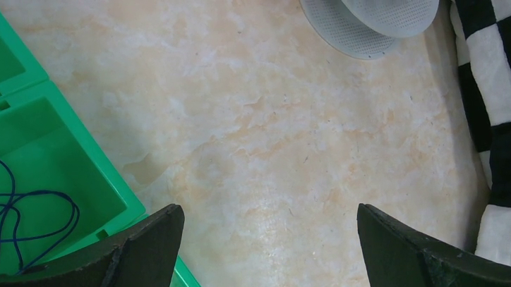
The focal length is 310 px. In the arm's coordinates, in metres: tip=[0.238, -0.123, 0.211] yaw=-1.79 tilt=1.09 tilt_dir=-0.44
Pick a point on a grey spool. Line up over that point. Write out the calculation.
Grey spool: at (340, 28)
Where the gripper would land: (198, 217)
Error right in the picture ≈ 0.185 m
Error up in the picture ≈ 0.266 m
Picture right, in the arm's axes = (cos(yaw), sin(yaw)) = (cos(-1.79), sin(-1.79)) = (-0.217, -0.976)
Picture up, in the arm's axes = (-sin(yaw), cos(yaw)) = (0.976, -0.217)
Move = error right × picture right + error up × picture up = 0.185 × (-0.217, -0.976) + 0.266 × (0.976, -0.217) = (0.219, -0.238) m
Goal = tip + move = (0.238, -0.123) + (0.219, -0.238) = (0.457, -0.361) m
Distance to move = √(0.219² + (-0.238)²) = 0.323 m
Lined up before the move (within 0.02 m)? 0.323 ≥ 0.02, so no
